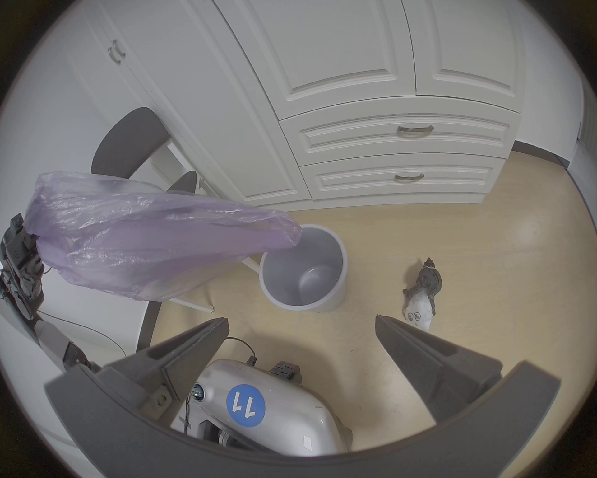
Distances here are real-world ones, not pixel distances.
The direct distance between the point at (273, 93) and the point at (212, 372) works out to 75.6 cm.
The scene depth at the point at (212, 372) is 30.1 cm.
The camera sees the point at (238, 171) at a depth of 63.8 cm.
The camera is separated from the point at (370, 358) by 40.3 cm.
